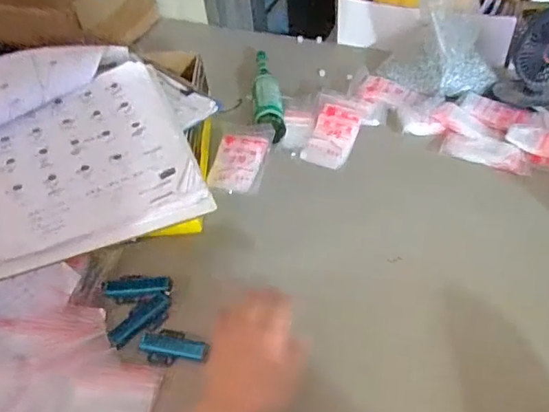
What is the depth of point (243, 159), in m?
0.702
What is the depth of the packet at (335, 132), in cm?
74.9
